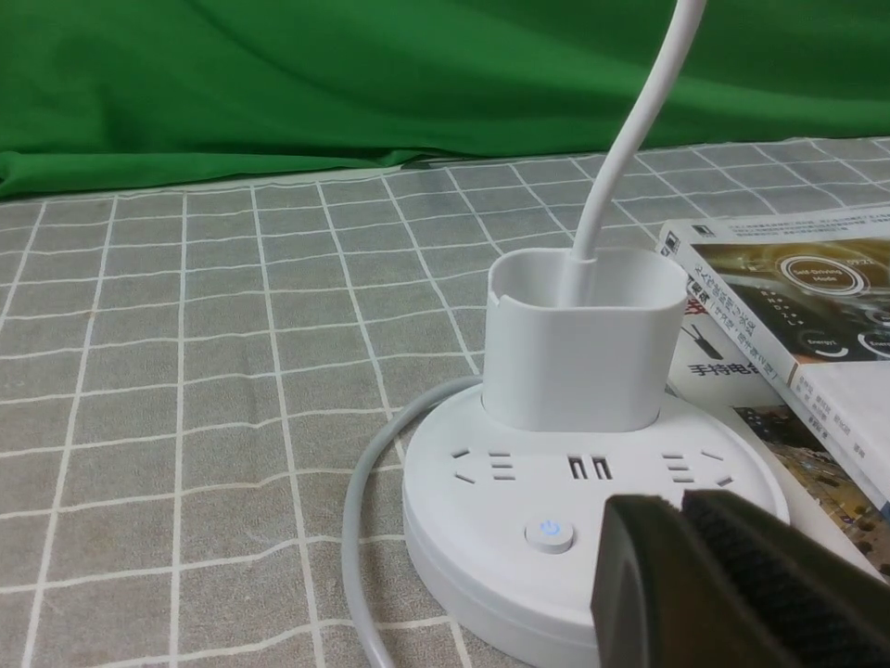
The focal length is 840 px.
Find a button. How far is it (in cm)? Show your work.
Position in the image: (549, 532)
Edge pixels: (525, 530), (573, 541)
Size in pixels = √((573 - 525)² + (541 - 530)²) = 49 px
Real size ≈ 1.5 cm
Depth = focal length · real size / size in pixels = 840 · 1.5 / 49 = 25.7 cm
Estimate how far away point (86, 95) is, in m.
0.586
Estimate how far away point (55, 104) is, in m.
0.589
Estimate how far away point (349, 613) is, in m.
0.280
